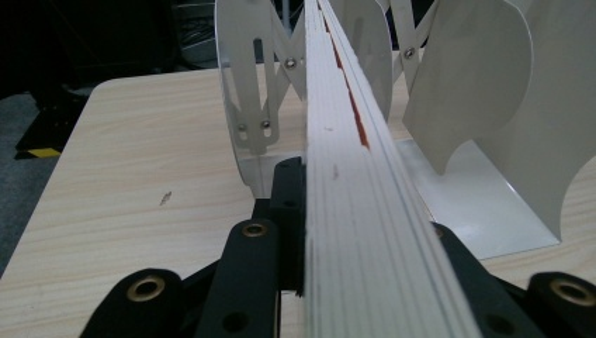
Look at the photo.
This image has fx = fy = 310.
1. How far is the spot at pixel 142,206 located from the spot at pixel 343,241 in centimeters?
24.7
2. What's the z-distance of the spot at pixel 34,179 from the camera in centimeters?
105.1
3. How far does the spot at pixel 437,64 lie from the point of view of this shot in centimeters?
23.5
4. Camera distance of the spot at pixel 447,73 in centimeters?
22.6
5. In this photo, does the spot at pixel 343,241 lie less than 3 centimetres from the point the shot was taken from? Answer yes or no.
no
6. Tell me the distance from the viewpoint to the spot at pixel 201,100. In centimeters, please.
36.5
